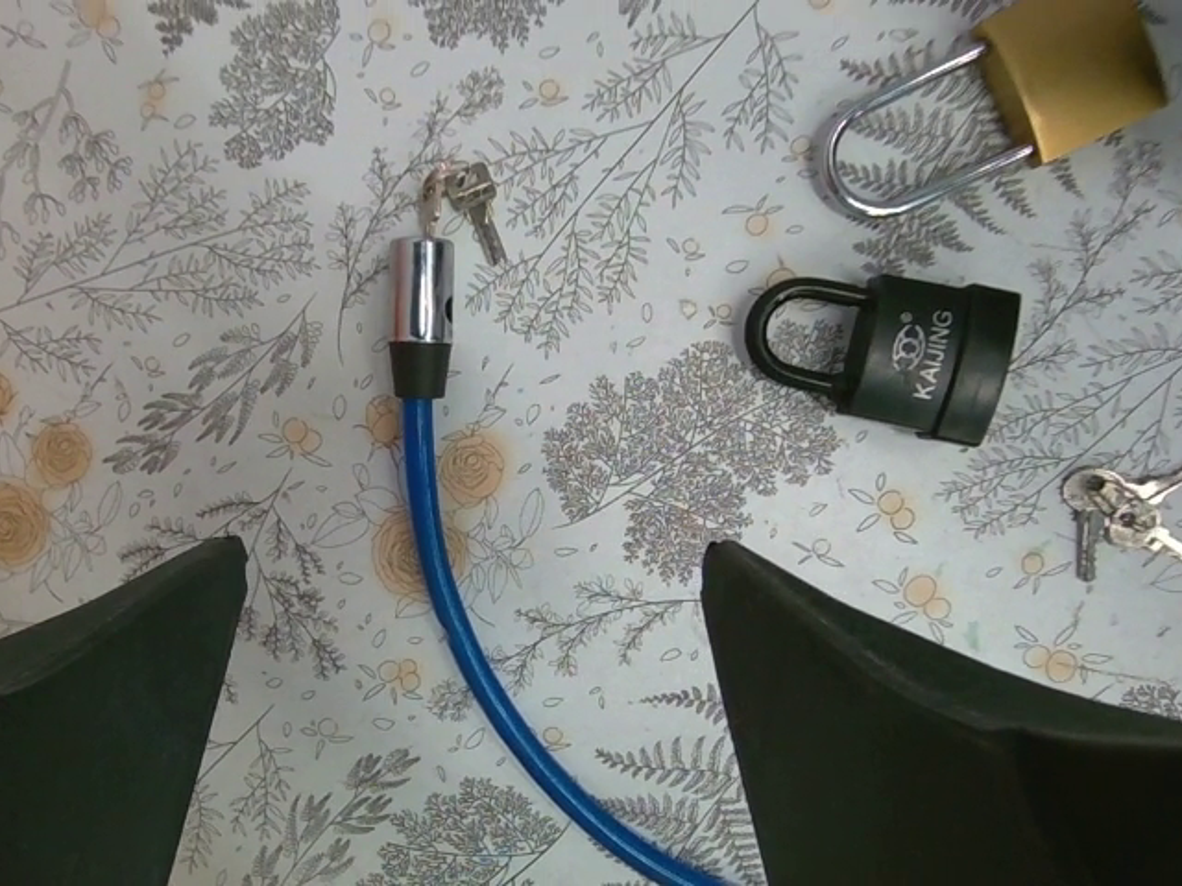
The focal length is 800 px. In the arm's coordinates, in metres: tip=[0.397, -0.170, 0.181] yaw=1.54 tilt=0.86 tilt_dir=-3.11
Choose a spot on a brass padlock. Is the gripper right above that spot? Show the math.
Brass padlock: at (1064, 50)
Where the gripper would land: (510, 492)
Error right in the picture ≈ 0.196 m
Error up in the picture ≈ 0.158 m
Picture right, in the arm's axes = (cos(yaw), sin(yaw)) = (cos(1.54), sin(1.54)) = (0.031, 1.000)
Picture up, in the arm's axes = (-sin(yaw), cos(yaw)) = (-1.000, 0.031)
Move = error right · picture right + error up · picture up = 0.196 · (0.031, 1.000) + 0.158 · (-1.000, 0.031) = (-0.152, 0.201) m
Target = tip + move = (0.397, -0.170) + (-0.152, 0.201) = (0.245, 0.031) m
Distance to move = √((-0.152)² + 0.201²) = 0.252 m
Lined up (within 0.02 m)? 0.252 ≥ 0.02, so no
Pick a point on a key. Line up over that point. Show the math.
Key: at (471, 189)
Where the gripper would land: (510, 492)
Error right in the picture ≈ -0.016 m
Error up in the picture ≈ 0.121 m
Picture right, in the arm's axes = (cos(yaw), sin(yaw)) = (cos(1.54), sin(1.54)) = (0.031, 1.000)
Picture up, in the arm's axes = (-sin(yaw), cos(yaw)) = (-1.000, 0.031)
Move = error right · picture right + error up · picture up = -0.016 · (0.031, 1.000) + 0.121 · (-1.000, 0.031) = (-0.121, -0.012) m
Target = tip + move = (0.397, -0.170) + (-0.121, -0.012) = (0.276, -0.182) m
Distance to move = √((-0.121)² + (-0.012)²) = 0.122 m
Lined up before moving (within 0.02 m)? 0.122 ≥ 0.02, so no
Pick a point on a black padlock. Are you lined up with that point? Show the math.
Black padlock: at (928, 351)
Where the gripper would land: (510, 492)
Error right in the picture ≈ 0.148 m
Error up in the picture ≈ 0.053 m
Picture right, in the arm's axes = (cos(yaw), sin(yaw)) = (cos(1.54), sin(1.54)) = (0.031, 1.000)
Picture up, in the arm's axes = (-sin(yaw), cos(yaw)) = (-1.000, 0.031)
Move = error right · picture right + error up · picture up = 0.148 · (0.031, 1.000) + 0.053 · (-1.000, 0.031) = (-0.048, 0.150) m
Target = tip + move = (0.397, -0.170) + (-0.048, 0.150) = (0.349, -0.020) m
Distance to move = √((-0.048)² + 0.150²) = 0.157 m
Lined up (within 0.02 m)? 0.157 ≥ 0.02, so no
